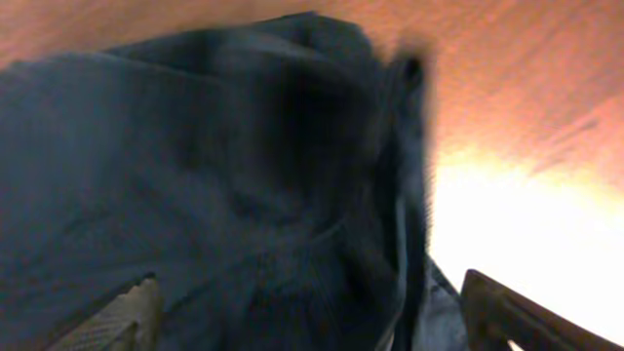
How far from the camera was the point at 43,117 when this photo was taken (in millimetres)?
205

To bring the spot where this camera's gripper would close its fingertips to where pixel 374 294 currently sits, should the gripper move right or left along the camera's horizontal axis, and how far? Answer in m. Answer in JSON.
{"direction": "right", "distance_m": 0.046}

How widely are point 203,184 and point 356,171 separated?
11.1 centimetres

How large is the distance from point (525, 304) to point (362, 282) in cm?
16.6

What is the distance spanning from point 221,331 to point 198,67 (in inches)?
7.22

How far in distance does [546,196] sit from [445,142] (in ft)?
0.339

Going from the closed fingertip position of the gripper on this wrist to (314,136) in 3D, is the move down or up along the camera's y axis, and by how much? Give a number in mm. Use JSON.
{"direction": "up", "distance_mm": 64}

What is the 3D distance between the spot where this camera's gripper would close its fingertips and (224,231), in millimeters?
138

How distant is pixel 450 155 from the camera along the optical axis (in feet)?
0.855

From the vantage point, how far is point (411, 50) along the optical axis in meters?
0.267

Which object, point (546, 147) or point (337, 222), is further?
point (546, 147)

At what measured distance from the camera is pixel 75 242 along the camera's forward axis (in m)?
0.203

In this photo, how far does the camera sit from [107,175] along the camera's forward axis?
0.210 meters

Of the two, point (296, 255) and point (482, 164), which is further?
point (482, 164)

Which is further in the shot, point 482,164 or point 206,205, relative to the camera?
point 482,164

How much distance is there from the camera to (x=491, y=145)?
0.879 ft

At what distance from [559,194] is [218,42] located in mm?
309

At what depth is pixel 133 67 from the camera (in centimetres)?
22.0

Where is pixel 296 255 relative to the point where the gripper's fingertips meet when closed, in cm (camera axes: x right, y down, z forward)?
(-1.1, 2.3, 13.0)

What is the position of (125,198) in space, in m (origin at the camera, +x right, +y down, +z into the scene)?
(-0.127, 0.015, 0.212)

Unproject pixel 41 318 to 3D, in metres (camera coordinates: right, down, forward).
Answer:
(-0.169, 0.088, 0.194)

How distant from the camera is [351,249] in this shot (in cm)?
23.2

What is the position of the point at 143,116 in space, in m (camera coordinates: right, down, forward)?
(-0.117, -0.041, 0.217)

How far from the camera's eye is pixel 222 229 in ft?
0.718

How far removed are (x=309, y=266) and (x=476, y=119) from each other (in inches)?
7.33
